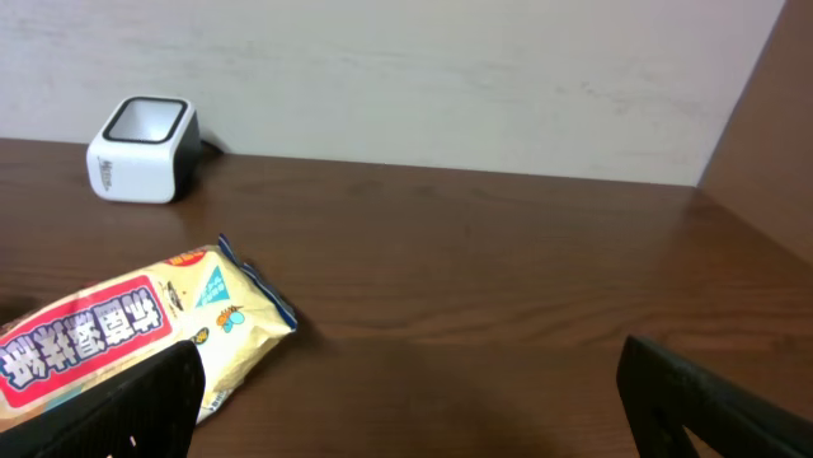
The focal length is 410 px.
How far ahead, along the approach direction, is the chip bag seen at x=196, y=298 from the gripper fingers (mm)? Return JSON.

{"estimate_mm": 151}

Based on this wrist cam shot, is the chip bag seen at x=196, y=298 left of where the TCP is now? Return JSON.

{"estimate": true}

